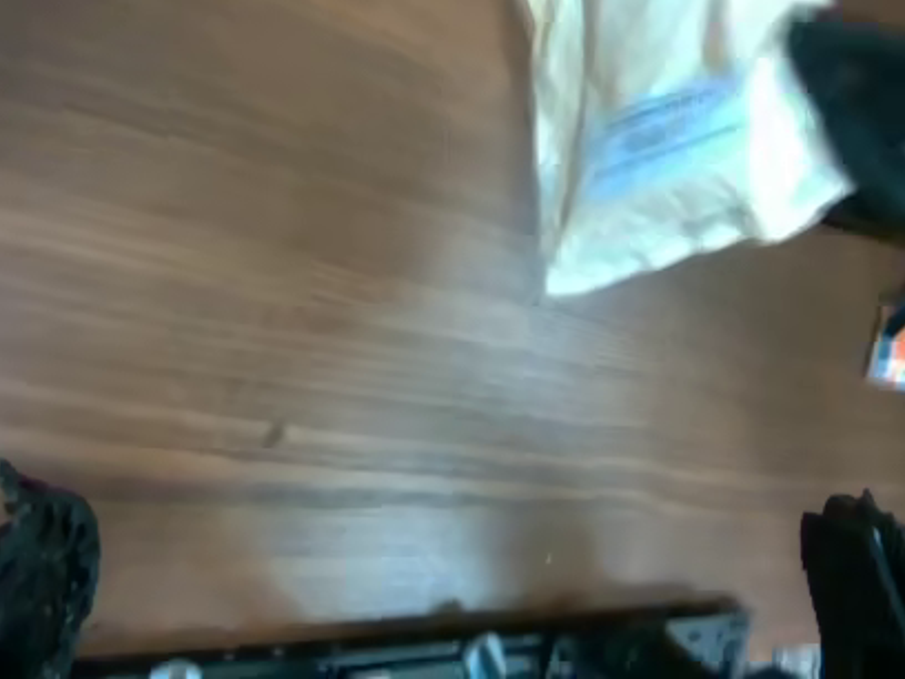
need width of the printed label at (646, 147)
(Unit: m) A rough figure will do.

about 0.03 meters

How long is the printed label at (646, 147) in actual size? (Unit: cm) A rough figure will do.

about 7 centimeters

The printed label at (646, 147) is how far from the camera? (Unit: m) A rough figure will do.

about 0.28 meters

